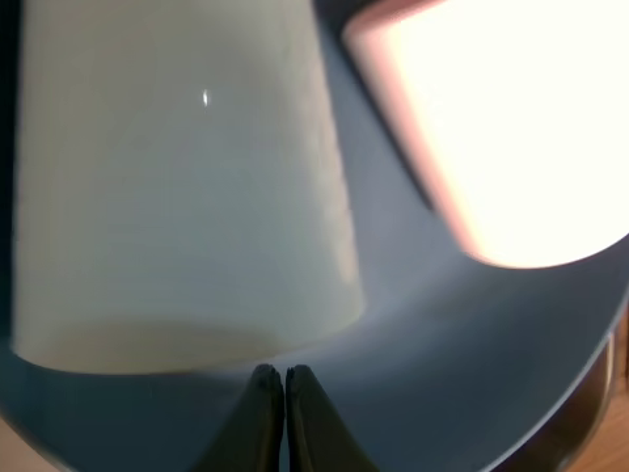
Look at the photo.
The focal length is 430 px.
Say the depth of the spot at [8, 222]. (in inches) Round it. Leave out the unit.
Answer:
4
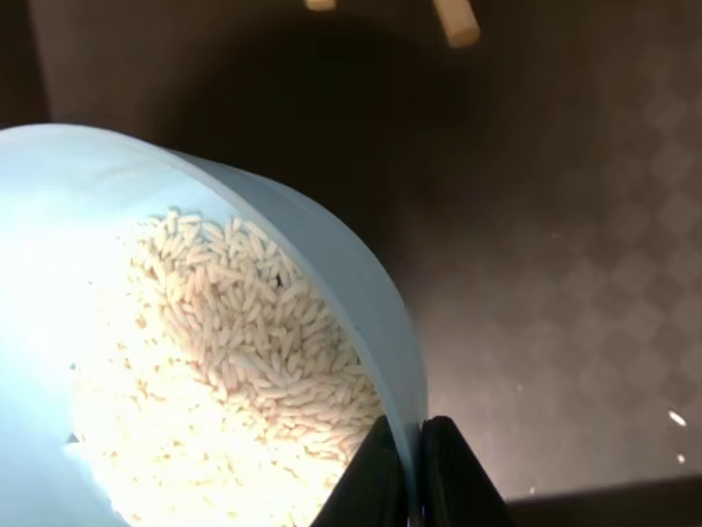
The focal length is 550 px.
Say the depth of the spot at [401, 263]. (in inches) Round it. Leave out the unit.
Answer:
8
